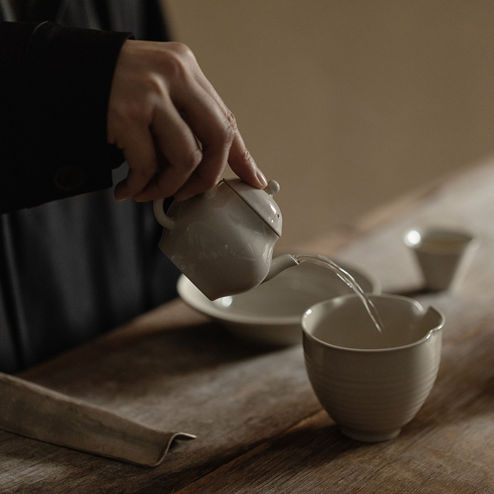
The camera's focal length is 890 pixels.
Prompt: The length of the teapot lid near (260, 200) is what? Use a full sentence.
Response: The longest visible dimension of the teapot lid near (260, 200) is 0.041 meters.

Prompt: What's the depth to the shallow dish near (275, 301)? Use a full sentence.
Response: The camera is separated from the shallow dish near (275, 301) by 0.716 meters.

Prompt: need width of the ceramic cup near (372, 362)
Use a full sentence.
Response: The physical width of the ceramic cup near (372, 362) comes out to 0.085 meters.

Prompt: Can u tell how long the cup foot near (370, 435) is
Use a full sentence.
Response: The estimate for the length of the cup foot near (370, 435) is 0.034 meters.

